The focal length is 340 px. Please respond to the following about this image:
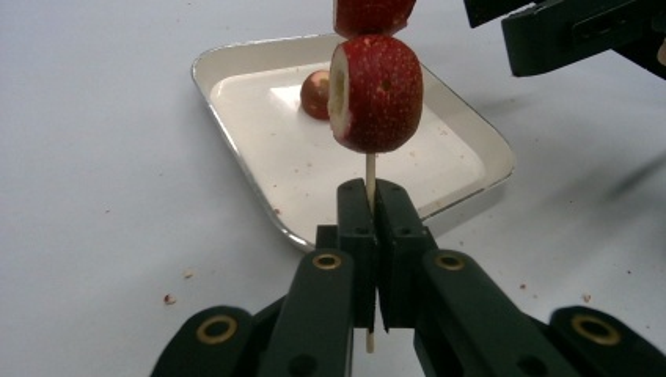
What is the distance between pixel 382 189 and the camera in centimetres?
8.7

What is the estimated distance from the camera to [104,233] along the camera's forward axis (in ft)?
0.44

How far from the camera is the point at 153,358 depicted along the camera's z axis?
0.11 metres

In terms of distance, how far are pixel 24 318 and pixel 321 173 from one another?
12.5 centimetres

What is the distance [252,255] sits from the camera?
0.14 meters

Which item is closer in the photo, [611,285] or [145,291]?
[145,291]

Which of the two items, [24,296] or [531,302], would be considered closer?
[24,296]

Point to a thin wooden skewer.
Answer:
[369, 168]

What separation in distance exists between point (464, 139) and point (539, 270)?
9.1cm

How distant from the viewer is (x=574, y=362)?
1.91 inches

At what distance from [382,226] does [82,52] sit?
221 millimetres

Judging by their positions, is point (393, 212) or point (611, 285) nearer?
point (393, 212)

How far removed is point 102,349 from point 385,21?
0.13m

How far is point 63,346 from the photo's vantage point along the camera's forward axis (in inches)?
4.29

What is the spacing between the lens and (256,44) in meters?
0.21

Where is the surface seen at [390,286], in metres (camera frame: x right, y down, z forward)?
(0.012, 0.020, 0.069)

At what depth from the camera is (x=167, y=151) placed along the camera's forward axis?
0.17m

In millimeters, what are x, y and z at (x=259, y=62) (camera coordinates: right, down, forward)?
(-47, -81, 217)
